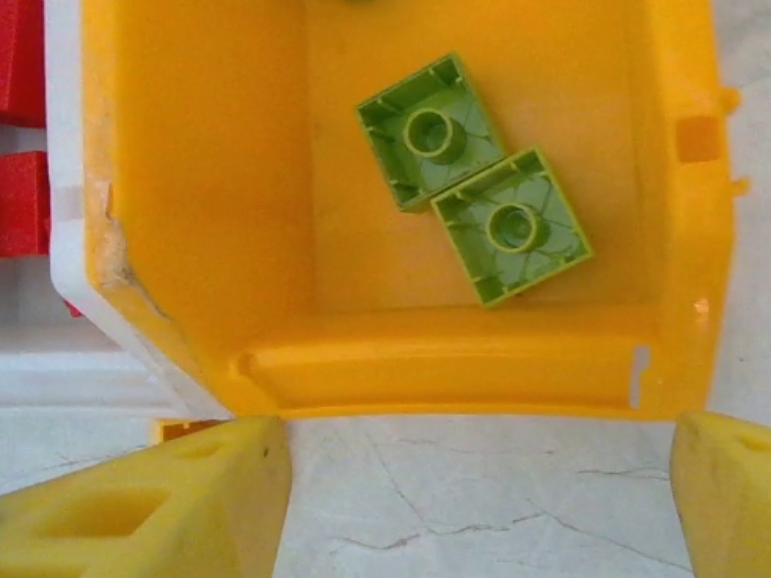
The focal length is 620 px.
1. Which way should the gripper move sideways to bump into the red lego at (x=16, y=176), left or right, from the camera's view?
left
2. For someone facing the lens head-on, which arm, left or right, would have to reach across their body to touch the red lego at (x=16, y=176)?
left
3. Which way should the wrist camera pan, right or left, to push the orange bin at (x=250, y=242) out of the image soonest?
right
